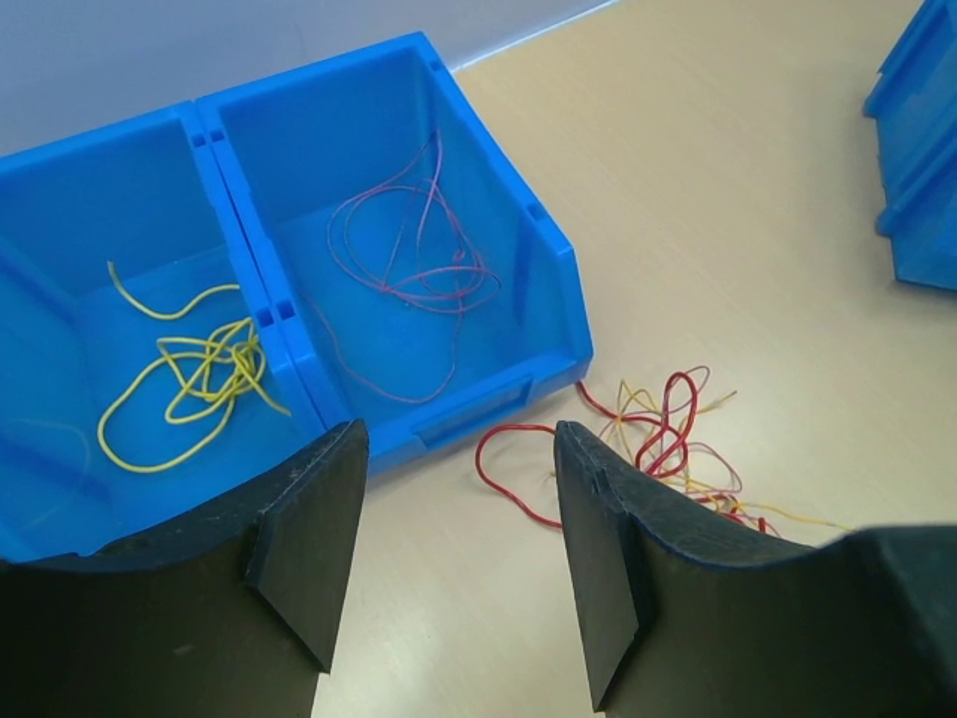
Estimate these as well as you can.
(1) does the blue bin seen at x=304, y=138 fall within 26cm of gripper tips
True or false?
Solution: False
